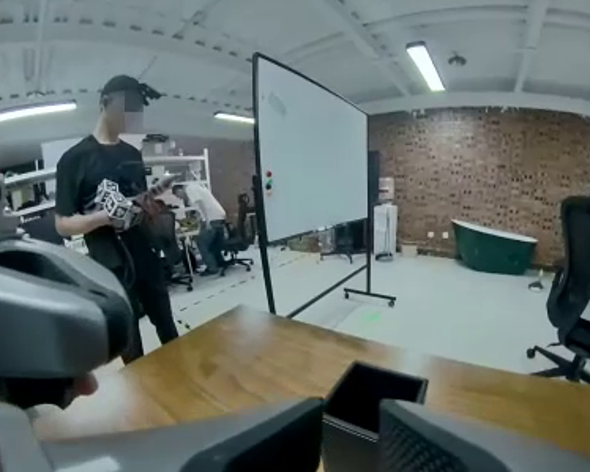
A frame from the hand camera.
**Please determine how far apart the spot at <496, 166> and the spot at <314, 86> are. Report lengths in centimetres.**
about 330 centimetres

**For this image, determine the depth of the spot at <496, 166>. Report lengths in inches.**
about 113 inches

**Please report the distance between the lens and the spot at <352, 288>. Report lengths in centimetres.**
about 264 centimetres

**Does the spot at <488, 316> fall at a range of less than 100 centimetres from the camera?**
no

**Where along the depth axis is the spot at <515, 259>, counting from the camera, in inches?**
about 94 inches

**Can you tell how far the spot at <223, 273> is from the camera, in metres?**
about 3.73 metres

